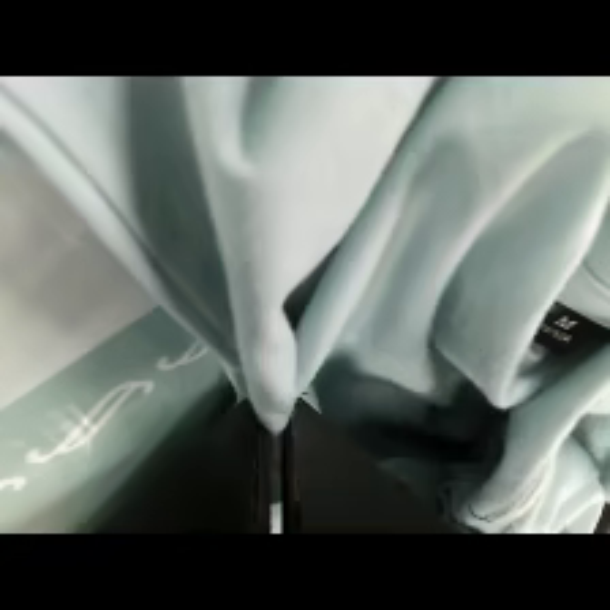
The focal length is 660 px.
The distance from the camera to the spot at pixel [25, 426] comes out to 13.5 cm.
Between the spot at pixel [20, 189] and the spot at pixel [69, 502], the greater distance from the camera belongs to the spot at pixel [69, 502].
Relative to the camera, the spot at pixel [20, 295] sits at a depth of 11.9 cm.
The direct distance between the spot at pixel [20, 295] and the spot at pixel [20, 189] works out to 2.1 cm.
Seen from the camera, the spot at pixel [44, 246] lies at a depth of 11.7 cm.
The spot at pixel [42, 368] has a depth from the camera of 13.1 cm.
